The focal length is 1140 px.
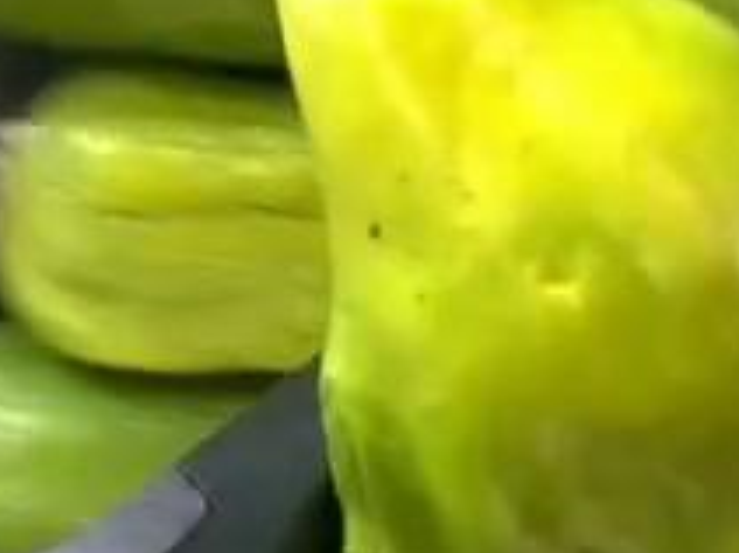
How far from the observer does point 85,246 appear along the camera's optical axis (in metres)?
0.147

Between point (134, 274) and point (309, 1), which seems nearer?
point (309, 1)

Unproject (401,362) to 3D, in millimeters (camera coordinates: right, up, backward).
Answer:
(2, -5, -67)

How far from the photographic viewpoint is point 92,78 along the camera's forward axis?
6.09 inches

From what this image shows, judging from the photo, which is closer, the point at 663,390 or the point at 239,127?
the point at 663,390

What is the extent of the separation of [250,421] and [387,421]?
0.019 metres

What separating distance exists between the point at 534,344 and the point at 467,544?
1.4 cm

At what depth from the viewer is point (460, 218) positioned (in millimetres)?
63

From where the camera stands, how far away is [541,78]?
6.1cm

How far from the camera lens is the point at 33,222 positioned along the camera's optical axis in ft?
0.488

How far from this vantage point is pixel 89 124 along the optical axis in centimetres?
14.7

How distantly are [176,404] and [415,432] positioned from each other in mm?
95

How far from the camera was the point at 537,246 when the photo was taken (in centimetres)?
6.2

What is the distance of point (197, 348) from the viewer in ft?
0.492

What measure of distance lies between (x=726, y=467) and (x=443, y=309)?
19 millimetres

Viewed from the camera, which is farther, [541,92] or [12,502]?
[12,502]

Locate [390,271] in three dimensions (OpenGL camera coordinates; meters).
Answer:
(0.001, 0.000, -0.066)

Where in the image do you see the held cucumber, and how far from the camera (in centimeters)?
(621, 355), 6.2 centimeters
